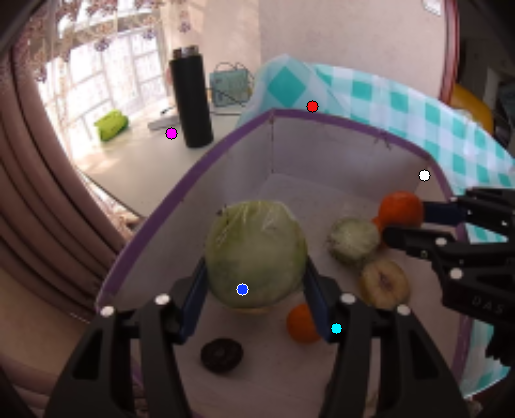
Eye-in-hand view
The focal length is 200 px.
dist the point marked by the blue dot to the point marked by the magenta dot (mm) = 498
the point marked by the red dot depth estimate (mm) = 306
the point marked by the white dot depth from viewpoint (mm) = 202
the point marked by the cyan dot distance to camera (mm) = 63
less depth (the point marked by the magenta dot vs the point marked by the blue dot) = point marked by the blue dot
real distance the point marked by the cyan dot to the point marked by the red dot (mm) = 342
